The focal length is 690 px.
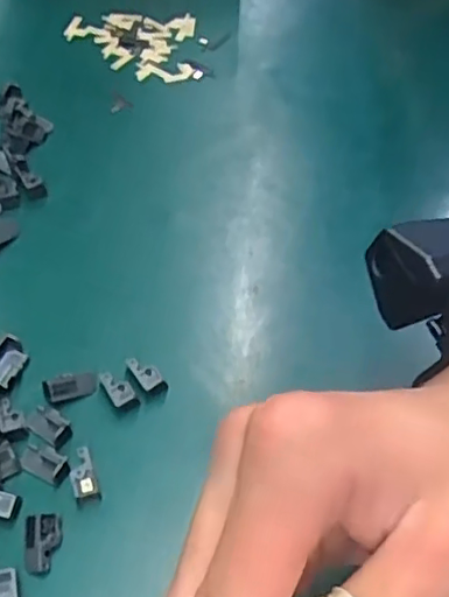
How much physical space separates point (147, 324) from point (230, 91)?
189 mm

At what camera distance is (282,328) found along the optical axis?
33.3cm

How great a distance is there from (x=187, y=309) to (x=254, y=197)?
3.35 inches

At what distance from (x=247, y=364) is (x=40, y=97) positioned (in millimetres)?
228

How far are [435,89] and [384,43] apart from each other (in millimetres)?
52

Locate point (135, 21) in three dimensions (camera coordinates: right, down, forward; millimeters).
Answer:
(-60, -189, 498)

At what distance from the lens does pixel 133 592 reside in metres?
0.256

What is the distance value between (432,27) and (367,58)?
0.072 meters

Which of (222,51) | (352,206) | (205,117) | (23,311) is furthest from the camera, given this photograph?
(222,51)

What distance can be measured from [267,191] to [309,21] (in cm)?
17.3

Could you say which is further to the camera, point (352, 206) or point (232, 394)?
point (352, 206)

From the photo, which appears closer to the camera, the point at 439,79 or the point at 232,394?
the point at 232,394

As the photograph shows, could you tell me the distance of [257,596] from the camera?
0.146 meters

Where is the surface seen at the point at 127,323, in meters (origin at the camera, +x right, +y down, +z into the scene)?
(-0.047, 0.013, 0.337)

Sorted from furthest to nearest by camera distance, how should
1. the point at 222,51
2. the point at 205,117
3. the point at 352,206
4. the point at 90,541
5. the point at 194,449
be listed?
the point at 222,51
the point at 205,117
the point at 352,206
the point at 194,449
the point at 90,541

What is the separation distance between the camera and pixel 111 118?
0.435 meters

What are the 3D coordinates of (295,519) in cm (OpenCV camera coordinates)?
(1.6, 5.0, 15.2)

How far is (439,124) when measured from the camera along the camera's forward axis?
425 mm

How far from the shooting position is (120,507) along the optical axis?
27.5 cm

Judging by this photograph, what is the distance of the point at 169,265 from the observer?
362 mm

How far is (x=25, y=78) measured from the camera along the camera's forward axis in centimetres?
44.5

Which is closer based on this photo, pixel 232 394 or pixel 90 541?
pixel 90 541

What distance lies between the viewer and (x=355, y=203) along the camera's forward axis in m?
0.394
